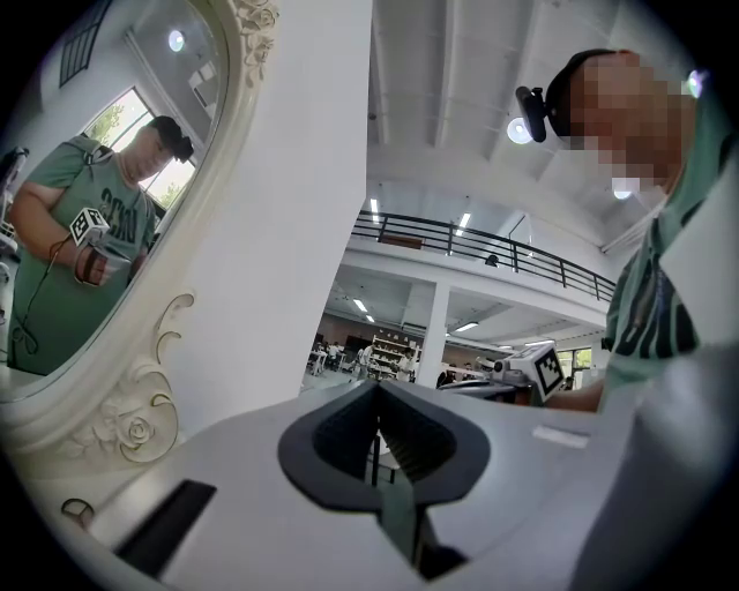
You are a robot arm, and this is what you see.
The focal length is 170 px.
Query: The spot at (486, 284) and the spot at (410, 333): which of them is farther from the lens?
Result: The spot at (410, 333)
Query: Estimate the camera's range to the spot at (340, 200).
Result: ~70.2 centimeters
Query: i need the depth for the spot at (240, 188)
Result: ~25.6 centimeters
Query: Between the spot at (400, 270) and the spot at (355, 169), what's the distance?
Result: ~220.9 centimeters
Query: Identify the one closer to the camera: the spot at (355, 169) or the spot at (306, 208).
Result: The spot at (306, 208)
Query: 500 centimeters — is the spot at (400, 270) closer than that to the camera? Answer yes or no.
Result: Yes
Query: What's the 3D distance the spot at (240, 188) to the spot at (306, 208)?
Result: ~24.4 centimeters
